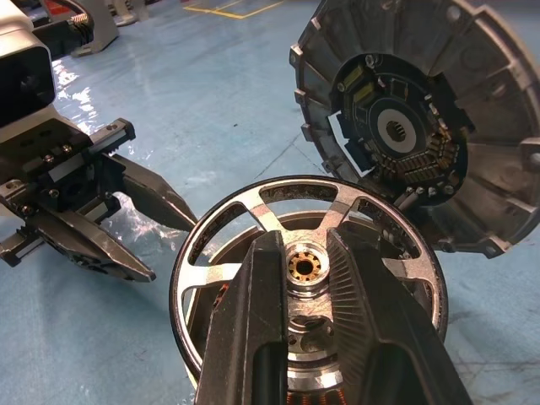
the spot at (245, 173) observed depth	25cm
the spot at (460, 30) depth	7cm
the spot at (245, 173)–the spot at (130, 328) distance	13cm
